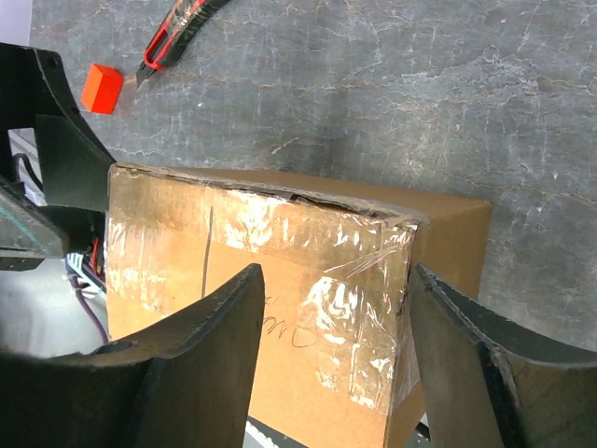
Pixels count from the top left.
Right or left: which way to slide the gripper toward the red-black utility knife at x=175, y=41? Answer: Left, that's it.
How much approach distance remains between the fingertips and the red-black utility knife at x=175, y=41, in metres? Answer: About 0.320 metres.
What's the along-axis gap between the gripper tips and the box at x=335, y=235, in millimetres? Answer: That'd be 17 millimetres.
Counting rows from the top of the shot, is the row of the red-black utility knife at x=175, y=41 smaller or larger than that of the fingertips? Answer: The row number is smaller for the red-black utility knife at x=175, y=41.
